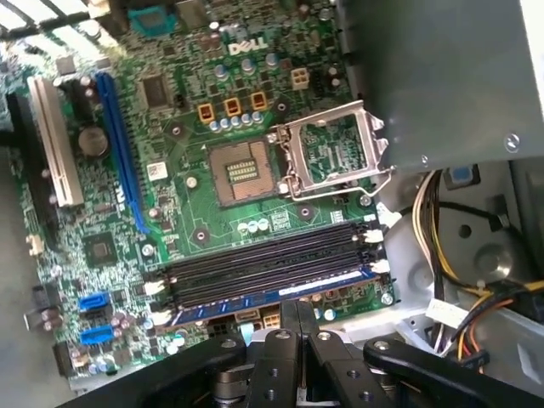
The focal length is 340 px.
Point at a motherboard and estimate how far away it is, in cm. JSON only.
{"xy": [176, 216], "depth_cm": 23.5}
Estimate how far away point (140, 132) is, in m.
0.232
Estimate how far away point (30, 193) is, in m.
0.232
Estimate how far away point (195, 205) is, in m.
0.235
